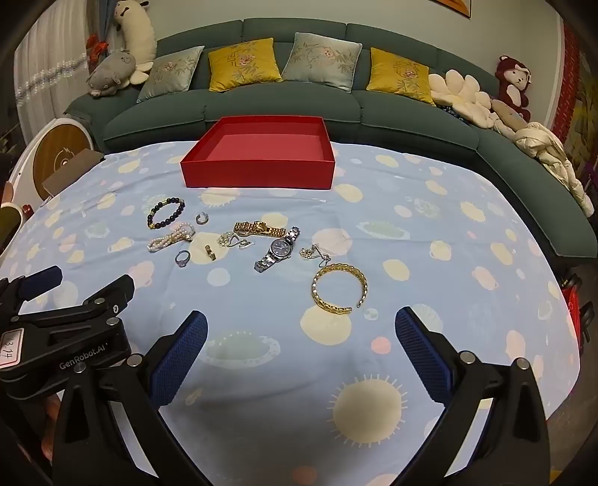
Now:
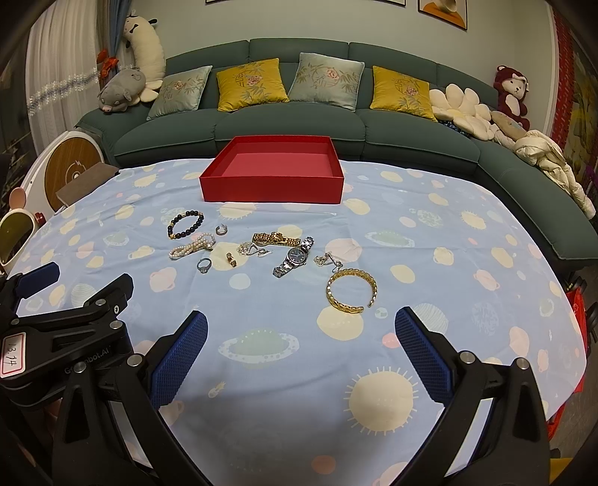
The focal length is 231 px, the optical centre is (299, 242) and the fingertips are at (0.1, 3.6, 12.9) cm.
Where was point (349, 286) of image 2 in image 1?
[337, 283]
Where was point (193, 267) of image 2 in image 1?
[171, 260]
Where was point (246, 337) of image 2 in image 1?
[225, 339]
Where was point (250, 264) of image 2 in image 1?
[230, 257]
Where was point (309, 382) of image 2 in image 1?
[291, 390]
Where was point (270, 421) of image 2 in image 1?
[250, 430]
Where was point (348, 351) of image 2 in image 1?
[334, 357]
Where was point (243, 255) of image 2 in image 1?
[223, 247]
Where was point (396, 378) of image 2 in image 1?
[385, 387]
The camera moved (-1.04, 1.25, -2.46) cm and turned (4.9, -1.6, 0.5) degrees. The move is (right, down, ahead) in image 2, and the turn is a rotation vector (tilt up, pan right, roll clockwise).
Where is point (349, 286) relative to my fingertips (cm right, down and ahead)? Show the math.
In image 1: (337, 283)
Lens distortion: small
Without the rotation = (337, 283) rotated by (-4.9, 1.6, -0.5) degrees = (345, 304)
Parallax in y = 304 − 286 = 18 px
Pixels from centre = 304 − 242 = 62 px
Depth = (focal length × move down − pixels from centre × move ahead) ÷ parallax = (231 × 1.25 − 62 × (-2.46)) ÷ 18 = (288.75 − (-152.52)) ÷ 18 = 441.27 ÷ 18 = 24.5 cm
Right of the camera ≈ 5.6 cm
Down from the camera ≈ 4.8 cm
Offset = (right, down, depth) − fingertips = (5.6, 4.8, 24.5) − (0.1, 3.6, 12.9) = (5.5, 1.2, 11.6) cm
If I closed now, would that point be between the fingertips? no
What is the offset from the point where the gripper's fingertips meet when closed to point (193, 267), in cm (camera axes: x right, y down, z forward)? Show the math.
In image 1: (171, 260)
Lens distortion: too large to triangulate
Depth by eye ≈ 26.9 cm
Right of the camera ≈ -13.4 cm
Down from the camera ≈ 3.1 cm
Offset = (right, down, depth) − fingertips = (-13.4, 3.1, 26.9) − (0.1, 3.6, 12.9) = (-13.5, -0.5, 14.0) cm
If I closed now, would that point be between the fingertips? no
